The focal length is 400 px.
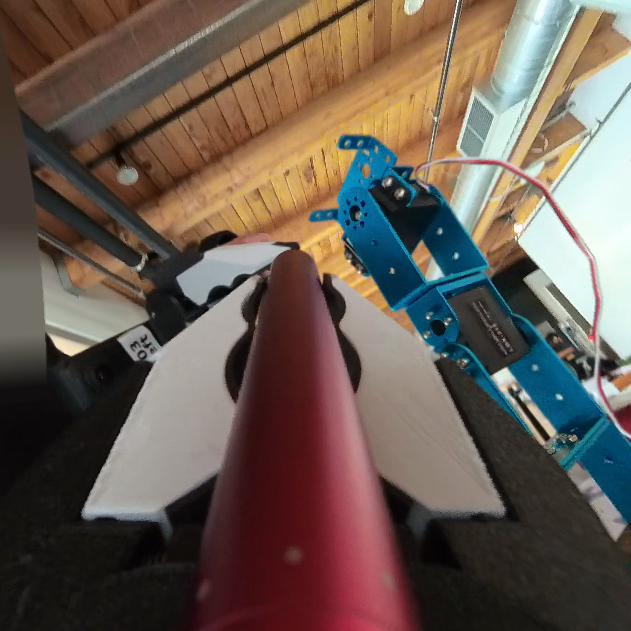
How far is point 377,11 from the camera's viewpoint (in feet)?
8.541

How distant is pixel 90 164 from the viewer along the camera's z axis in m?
2.388

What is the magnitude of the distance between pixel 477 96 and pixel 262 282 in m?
3.661

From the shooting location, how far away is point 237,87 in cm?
250.7

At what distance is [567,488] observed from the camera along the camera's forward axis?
2.68 inches

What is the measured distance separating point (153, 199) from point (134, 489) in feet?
10.278

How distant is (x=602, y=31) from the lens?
13.578 ft

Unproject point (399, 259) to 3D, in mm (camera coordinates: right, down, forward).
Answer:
(38, -26, 191)

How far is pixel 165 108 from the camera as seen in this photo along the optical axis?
2.370 metres

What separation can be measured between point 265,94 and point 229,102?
0.865 feet

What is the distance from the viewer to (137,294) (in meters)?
3.748

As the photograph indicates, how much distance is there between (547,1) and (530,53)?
32.4 cm

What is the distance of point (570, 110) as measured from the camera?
5039mm

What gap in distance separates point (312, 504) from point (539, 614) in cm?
3.2

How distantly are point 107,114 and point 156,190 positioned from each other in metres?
1.002

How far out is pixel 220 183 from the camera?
283.1 cm

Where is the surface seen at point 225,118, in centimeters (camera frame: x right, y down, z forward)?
(-62.1, -131.4, 266.2)

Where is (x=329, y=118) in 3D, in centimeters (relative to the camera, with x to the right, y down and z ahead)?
(8.1, -140.2, 287.4)
